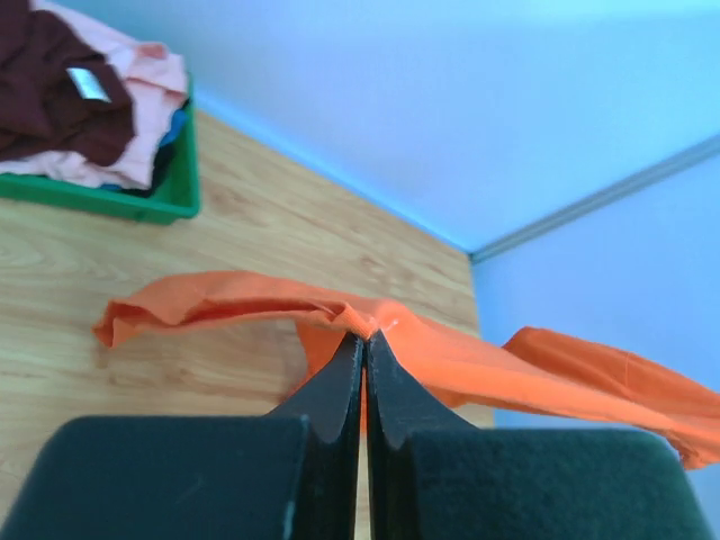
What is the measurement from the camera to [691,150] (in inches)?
34.37

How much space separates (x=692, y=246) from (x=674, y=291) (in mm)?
94

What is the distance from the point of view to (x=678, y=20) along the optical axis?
64.2 centimetres

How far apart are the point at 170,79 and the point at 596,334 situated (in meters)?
0.91

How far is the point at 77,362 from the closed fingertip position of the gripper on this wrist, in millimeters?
444

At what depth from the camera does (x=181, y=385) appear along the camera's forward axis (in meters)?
0.53

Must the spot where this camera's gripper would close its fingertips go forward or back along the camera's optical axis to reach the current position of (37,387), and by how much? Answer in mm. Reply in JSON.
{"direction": "forward", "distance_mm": 281}

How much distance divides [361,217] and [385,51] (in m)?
0.33

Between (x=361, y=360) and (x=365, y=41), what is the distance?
0.65 meters

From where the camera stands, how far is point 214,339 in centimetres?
58.0

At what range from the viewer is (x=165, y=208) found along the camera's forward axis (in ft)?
1.75

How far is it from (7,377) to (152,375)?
133mm

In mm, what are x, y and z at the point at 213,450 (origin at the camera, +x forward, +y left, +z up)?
(32, 11, -13)

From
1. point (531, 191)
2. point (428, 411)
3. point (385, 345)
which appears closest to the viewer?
point (428, 411)

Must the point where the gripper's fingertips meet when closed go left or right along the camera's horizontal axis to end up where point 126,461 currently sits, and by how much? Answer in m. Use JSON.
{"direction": "left", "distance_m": 0.016}

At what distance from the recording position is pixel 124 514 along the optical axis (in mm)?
29

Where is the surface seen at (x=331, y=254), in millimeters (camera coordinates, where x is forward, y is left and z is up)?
(796, 66, 33)

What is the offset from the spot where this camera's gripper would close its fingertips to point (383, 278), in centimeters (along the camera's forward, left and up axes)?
(72.6, -3.2, 1.0)

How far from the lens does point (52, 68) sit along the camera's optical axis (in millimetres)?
422

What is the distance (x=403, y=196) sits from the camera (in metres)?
0.98

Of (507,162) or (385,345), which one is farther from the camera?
(507,162)

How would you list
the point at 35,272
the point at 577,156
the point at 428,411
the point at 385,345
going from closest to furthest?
the point at 428,411
the point at 385,345
the point at 35,272
the point at 577,156

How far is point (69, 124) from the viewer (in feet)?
1.44

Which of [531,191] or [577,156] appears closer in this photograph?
[577,156]

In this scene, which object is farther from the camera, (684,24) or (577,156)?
(577,156)

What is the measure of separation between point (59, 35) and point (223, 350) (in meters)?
0.40

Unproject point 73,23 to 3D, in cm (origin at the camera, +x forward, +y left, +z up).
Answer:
(51.0, 34.6, 29.4)
